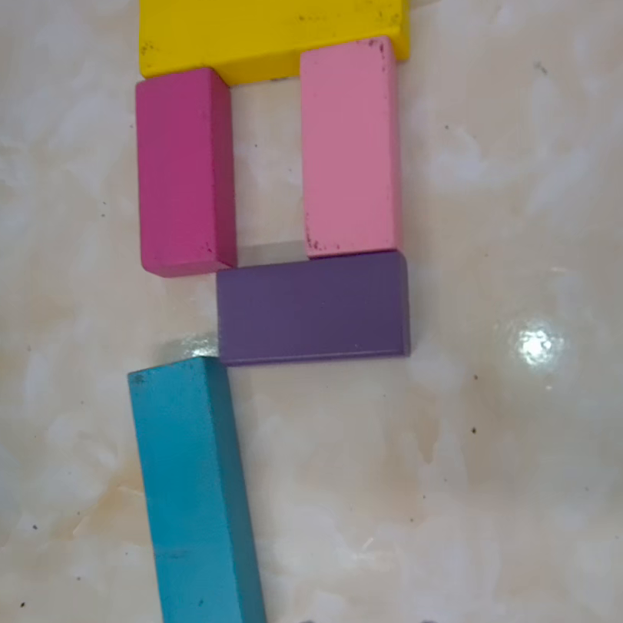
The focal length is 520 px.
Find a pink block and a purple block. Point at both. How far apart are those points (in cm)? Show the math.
Pink block: pixel (349, 74), depth ≈ 16.3 cm
Purple block: pixel (323, 308), depth ≈ 16.3 cm
Gap in the image plane ≈ 6.9 cm
Depth gap = 16.3 - 16.3 = 0.0 cm
Straight-line distance = sqrt(gap in the image plane^2 + depth gap^2) = sqrt(6.9^2 + 0.0^2) = 6.9 cm
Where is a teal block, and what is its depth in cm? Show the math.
Pixel: (210, 593)
Opposite edges: (148, 518), (247, 503)
Apparent size = sqrt((247 - 148)^2 + (518 - 503)^2) = 100 px
True size ≈ 3.3 cm
Distance from the camera = focal length * true size / apparent size = 520 * 3.3 / 100 = 17.2 cm
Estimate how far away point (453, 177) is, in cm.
17.0
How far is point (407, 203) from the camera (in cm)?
17.3
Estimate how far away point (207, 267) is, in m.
0.179
